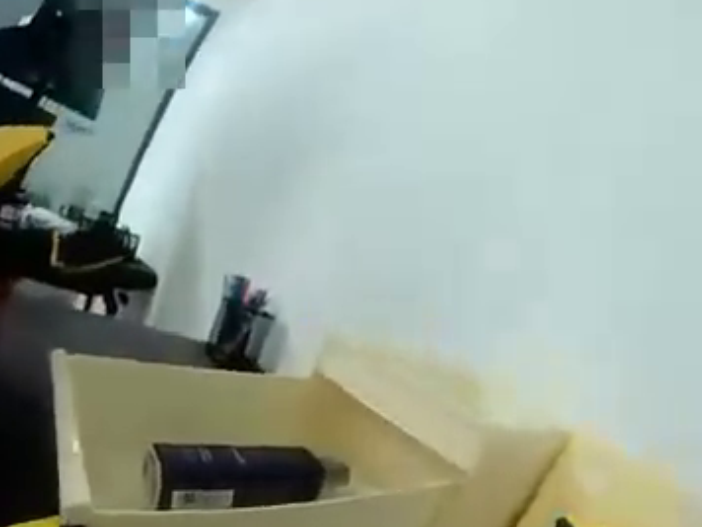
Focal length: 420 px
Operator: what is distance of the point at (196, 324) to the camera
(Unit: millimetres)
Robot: 944 mm.
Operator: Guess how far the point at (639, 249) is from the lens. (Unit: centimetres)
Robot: 32.3 cm.
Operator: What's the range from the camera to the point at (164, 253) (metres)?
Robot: 1.298 m.
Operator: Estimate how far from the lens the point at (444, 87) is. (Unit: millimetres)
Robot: 585 mm.
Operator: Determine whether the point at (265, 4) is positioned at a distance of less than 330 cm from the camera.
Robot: Yes.
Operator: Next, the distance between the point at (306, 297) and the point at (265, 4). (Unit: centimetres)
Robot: 149.3 cm.
